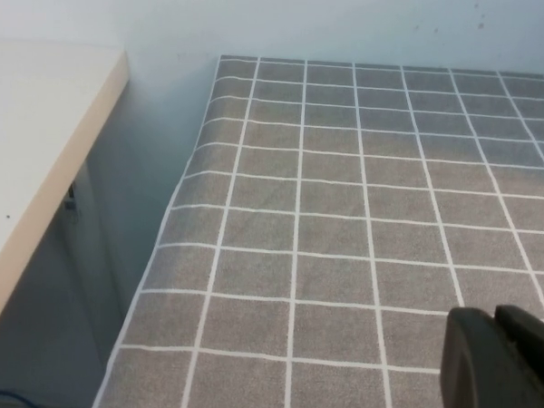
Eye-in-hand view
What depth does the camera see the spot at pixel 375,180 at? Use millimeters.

about 427 millimeters

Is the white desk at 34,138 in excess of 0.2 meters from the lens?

yes

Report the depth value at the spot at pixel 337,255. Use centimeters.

about 36.0 centimeters

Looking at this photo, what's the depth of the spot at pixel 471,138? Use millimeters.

about 480 millimeters

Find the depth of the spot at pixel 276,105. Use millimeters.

about 519 millimeters

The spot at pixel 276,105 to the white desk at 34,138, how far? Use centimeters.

about 21.5 centimeters

